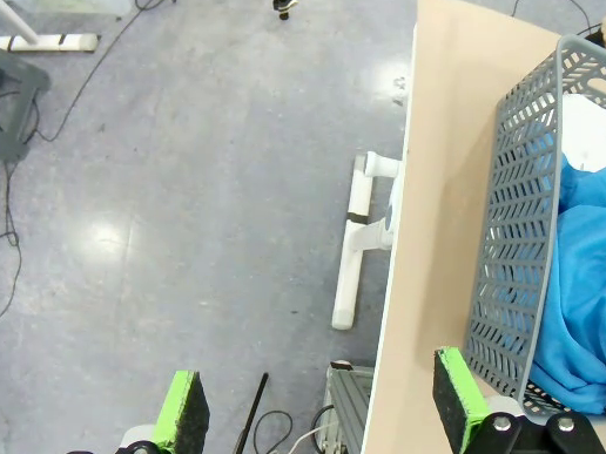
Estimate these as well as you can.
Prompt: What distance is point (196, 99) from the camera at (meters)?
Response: Its depth is about 1.27 m.

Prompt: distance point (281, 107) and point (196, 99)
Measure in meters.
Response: Looks like 0.27 m.

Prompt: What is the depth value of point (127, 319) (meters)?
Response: Its depth is about 1.23 m.

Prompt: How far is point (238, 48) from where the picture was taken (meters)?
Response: Around 1.29 m.

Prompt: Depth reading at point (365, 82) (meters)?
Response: Approximately 1.29 m.

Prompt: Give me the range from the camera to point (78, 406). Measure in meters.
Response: 1.21 m from the camera.

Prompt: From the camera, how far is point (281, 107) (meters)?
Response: Roughly 1.28 m from the viewpoint.

